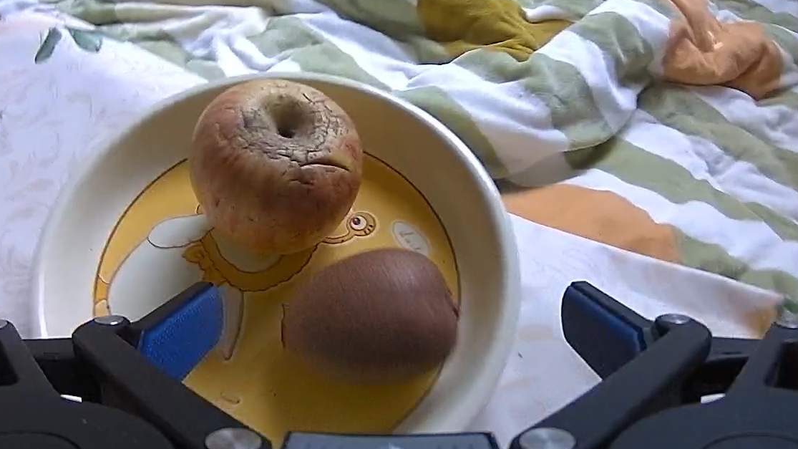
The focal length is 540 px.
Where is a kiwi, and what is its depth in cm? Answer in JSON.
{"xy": [374, 316], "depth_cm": 16.9}
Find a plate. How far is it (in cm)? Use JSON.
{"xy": [128, 239], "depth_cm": 22.3}
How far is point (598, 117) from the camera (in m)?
0.508
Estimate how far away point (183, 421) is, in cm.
6.1
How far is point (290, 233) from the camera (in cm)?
19.2
